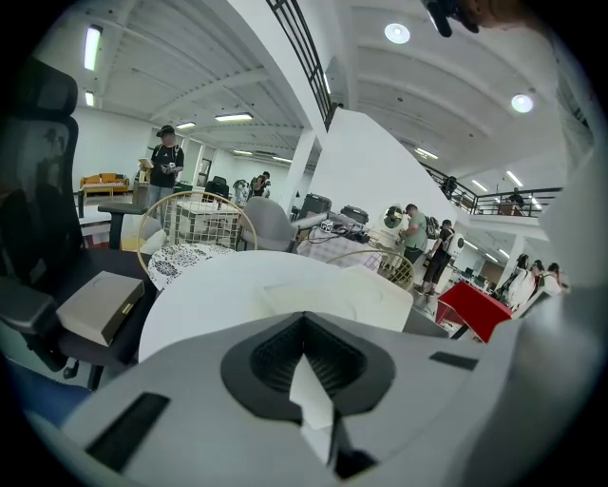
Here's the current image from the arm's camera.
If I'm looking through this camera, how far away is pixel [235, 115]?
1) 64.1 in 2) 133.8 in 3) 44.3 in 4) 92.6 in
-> 4)
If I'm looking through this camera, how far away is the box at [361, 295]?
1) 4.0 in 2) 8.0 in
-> 2)
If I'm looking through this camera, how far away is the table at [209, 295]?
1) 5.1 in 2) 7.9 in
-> 2)
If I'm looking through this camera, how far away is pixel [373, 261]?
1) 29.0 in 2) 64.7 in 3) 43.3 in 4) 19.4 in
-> 3)
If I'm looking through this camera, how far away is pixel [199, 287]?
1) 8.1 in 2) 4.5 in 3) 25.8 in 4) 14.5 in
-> 1)
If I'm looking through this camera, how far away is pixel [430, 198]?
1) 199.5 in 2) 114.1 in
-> 2)
